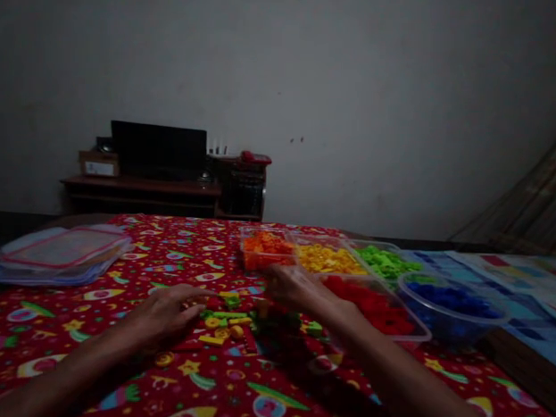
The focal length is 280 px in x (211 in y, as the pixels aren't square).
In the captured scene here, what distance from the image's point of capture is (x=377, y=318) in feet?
1.214

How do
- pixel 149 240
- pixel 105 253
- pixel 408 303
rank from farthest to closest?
1. pixel 149 240
2. pixel 105 253
3. pixel 408 303

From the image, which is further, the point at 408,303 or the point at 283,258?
the point at 283,258

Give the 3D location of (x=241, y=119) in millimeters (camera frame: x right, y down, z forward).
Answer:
(-226, -691, 1857)

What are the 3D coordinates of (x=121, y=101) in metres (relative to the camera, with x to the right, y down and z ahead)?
(-0.862, -0.765, 1.660)

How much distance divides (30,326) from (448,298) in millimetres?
585

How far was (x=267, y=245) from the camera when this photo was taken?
0.549 meters

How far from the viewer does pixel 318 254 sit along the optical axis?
56.9 centimetres

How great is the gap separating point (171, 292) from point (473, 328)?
0.416 metres

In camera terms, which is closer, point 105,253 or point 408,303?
point 408,303

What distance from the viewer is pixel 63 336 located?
29.4 centimetres

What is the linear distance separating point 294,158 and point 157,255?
1.625 meters

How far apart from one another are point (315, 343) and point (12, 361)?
356 millimetres

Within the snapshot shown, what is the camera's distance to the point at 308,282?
32.4 cm

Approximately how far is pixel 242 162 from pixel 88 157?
81.7 cm

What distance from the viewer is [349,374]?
0.990 ft

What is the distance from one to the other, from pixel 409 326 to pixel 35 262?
580 millimetres

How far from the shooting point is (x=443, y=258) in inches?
59.59

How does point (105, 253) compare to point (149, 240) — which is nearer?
point (105, 253)

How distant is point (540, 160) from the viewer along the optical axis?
7.231 feet

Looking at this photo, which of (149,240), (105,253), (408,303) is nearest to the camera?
(408,303)

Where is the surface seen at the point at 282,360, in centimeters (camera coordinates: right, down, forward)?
(0.6, 24.5, 30.7)

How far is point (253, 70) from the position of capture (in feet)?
6.059
